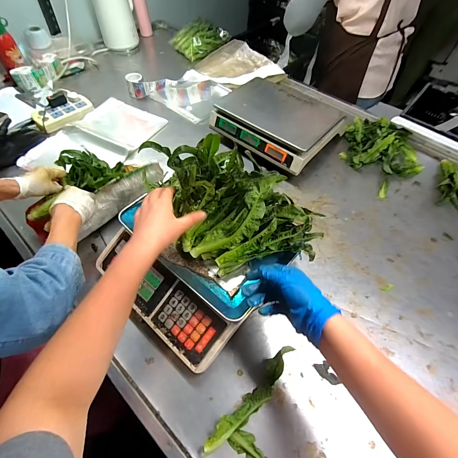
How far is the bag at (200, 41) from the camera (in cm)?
115.3
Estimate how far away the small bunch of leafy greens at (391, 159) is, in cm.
80.9
